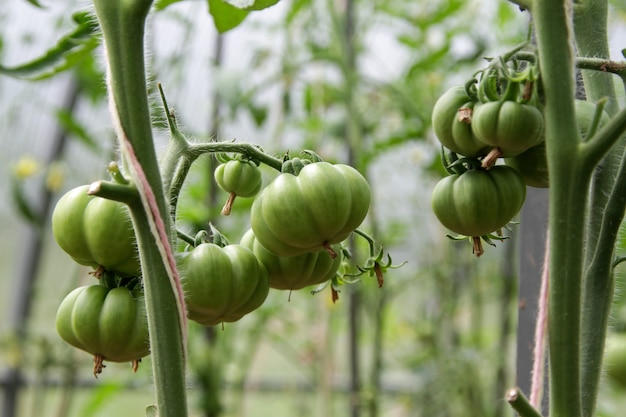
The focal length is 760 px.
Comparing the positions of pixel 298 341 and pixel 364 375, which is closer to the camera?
pixel 298 341

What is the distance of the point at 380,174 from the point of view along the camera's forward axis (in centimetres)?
216

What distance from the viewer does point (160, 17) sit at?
6.46 feet

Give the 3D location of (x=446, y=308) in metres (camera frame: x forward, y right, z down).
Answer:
(1.66, 0.29, 0.22)

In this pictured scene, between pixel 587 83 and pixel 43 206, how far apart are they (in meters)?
2.47

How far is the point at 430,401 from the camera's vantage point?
1.88 m

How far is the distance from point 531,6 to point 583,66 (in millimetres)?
47

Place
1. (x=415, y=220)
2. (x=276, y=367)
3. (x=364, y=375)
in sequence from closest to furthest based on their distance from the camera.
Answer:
(x=415, y=220) < (x=364, y=375) < (x=276, y=367)

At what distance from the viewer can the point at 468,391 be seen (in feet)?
5.25

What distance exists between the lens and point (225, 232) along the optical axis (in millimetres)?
1355

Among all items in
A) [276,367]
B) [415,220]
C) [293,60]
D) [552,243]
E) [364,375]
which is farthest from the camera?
[276,367]

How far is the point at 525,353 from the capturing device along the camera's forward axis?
1.90 feet

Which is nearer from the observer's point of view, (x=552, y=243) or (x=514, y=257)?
(x=552, y=243)

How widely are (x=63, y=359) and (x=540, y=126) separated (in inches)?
60.6

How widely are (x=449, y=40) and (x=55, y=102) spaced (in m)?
1.76

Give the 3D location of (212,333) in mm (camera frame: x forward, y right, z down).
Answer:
(1438, -191, 237)

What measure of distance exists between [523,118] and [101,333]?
0.78ft

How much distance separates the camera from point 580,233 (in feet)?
1.09

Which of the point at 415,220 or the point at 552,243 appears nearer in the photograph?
the point at 552,243

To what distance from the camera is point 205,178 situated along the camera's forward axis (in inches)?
60.1

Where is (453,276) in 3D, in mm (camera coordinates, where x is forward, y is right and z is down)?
(1739, 323, 156)

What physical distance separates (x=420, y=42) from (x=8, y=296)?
211 centimetres

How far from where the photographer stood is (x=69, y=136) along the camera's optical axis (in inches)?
109
